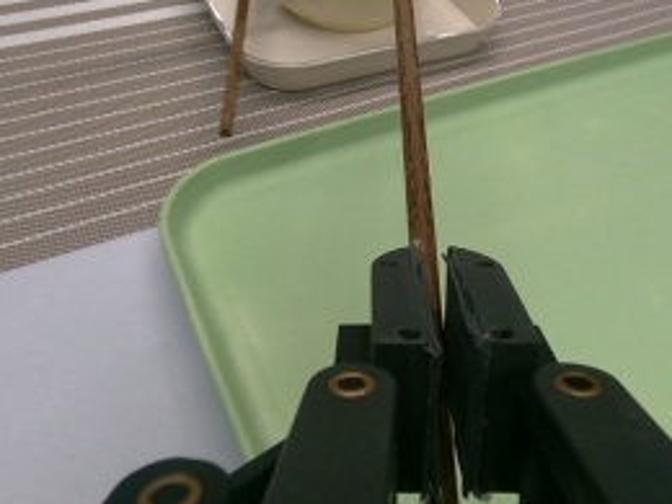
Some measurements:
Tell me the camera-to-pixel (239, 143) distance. Approximately 25.4 cm
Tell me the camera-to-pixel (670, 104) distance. Approximately 27.7 cm
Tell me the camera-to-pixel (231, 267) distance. Approximately 20.7 cm
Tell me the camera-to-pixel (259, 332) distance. Approximately 19.0 cm
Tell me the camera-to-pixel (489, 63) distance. Approximately 30.1 cm
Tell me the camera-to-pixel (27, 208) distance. Approximately 22.8 cm
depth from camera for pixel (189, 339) Approximately 19.0 cm
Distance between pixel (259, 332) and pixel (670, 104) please Approximately 23.9 cm
